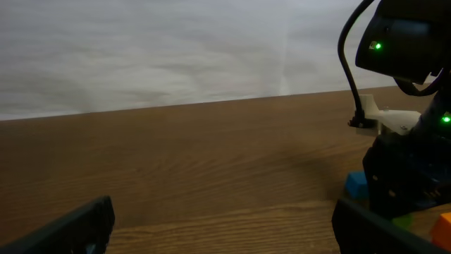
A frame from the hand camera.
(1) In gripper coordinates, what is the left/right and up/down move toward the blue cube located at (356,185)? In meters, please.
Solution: 0.177 m right / 0.138 m down
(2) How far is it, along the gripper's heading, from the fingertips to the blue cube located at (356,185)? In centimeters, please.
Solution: 18.7 cm
